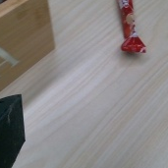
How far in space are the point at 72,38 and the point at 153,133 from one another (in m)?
0.142

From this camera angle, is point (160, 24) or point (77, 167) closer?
point (77, 167)

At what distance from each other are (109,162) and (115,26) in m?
0.166

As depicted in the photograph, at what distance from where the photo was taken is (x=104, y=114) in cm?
20.1

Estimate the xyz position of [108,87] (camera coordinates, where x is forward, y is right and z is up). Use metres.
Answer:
(0.218, 0.025, -0.004)

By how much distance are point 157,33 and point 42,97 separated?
159mm

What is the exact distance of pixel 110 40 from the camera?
0.255 metres

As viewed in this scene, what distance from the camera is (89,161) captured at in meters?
0.176

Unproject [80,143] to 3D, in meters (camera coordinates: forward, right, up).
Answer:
(0.186, -0.003, -0.052)

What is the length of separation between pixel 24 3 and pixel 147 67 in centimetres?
13.9

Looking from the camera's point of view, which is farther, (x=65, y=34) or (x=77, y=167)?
(x=65, y=34)

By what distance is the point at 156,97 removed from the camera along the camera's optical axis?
0.695 feet

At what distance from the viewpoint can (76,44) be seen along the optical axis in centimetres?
25.2

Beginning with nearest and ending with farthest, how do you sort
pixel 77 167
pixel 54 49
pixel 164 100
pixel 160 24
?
pixel 77 167 < pixel 164 100 < pixel 54 49 < pixel 160 24

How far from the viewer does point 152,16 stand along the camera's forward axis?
281 mm

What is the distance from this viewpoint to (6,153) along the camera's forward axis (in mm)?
78

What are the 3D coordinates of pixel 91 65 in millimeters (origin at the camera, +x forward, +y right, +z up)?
(235, 9, 20)

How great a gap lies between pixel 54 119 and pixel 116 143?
0.200 ft

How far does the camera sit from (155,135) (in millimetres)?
190

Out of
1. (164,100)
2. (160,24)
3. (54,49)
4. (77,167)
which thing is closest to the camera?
(77,167)

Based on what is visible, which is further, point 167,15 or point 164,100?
point 167,15

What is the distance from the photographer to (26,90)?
8.50 inches

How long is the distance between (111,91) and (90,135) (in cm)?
5.1
